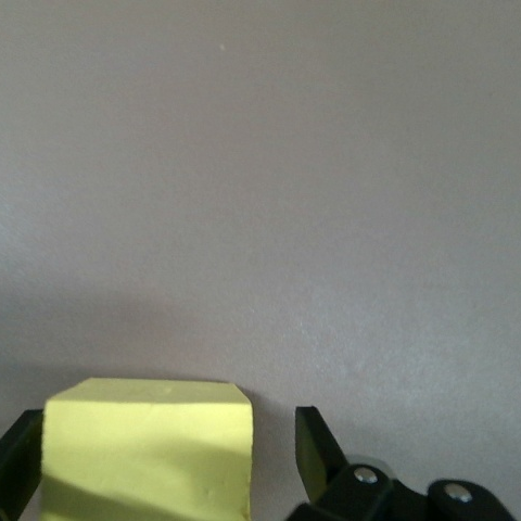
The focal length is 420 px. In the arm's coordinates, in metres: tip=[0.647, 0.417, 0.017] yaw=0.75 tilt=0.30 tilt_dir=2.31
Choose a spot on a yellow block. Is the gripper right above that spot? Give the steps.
Yellow block: at (138, 449)
Going straight down, the gripper lands at: (172, 415)
Error right in the image ≈ -0.009 m
Error up in the image ≈ -0.004 m
Image right, in the arm's axes = (cos(yaw), sin(yaw)) = (cos(0.75), sin(0.75)) = (0.732, 0.682)
Image up, in the arm's axes = (-sin(yaw), cos(yaw)) = (-0.682, 0.732)
Move = error right × image right + error up × image up = -0.009 × (0.732, 0.682) + (-0.004) × (-0.682, 0.732) = (-0.004, -0.009) m
Target = tip + move = (0.647, 0.417) + (-0.004, -0.009) = (0.643, 0.408) m
Length of the move = √((-0.004)² + (-0.009)²) = 0.010 m
Lined up (within 0.02 m)? 0.010 < 0.02, so yes
